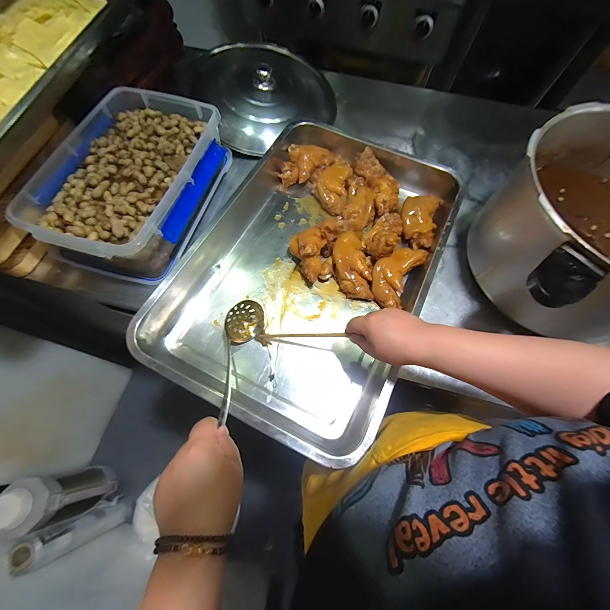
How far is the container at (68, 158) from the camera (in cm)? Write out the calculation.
Opposite edges: (178, 96), (73, 262)
Physical span ≈ 37.7 cm
Span in pixels = √((178 - 73)² + (262 - 96)²) = 196 px
Focal length ≈ 290 px
Distance = focal length · physical span / span in pixels = 290 · 37.7 / 196 = 55.8 cm
